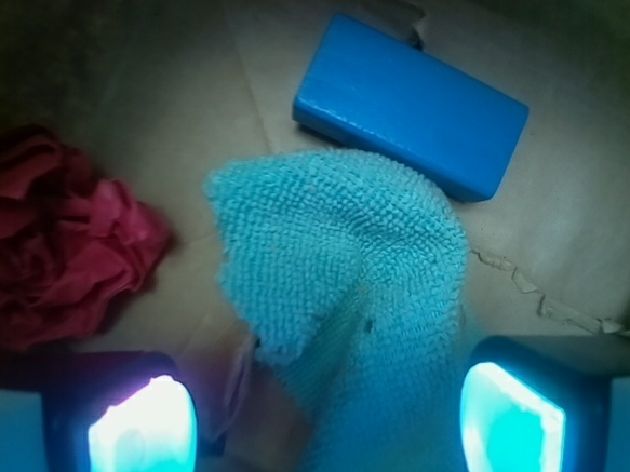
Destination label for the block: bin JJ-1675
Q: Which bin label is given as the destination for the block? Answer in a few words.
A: Bin JJ-1675
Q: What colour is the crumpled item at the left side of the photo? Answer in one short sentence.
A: The crumpled item is dark red.
Q: What's the distance from my viewpoint to the blue cloth at (x=346, y=277) (centimetres)?
A: Around 10.0 cm
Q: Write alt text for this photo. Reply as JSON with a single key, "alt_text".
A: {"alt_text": "A robot gripper's view of a textured cloth, a smooth rectangular block and a crumpled item on a cardboard surface."}
Q: how far away is point (x=213, y=265) from the camera in this shot
[centimetres]
A: Around 11.5 cm
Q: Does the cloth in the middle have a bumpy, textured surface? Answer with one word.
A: Yes
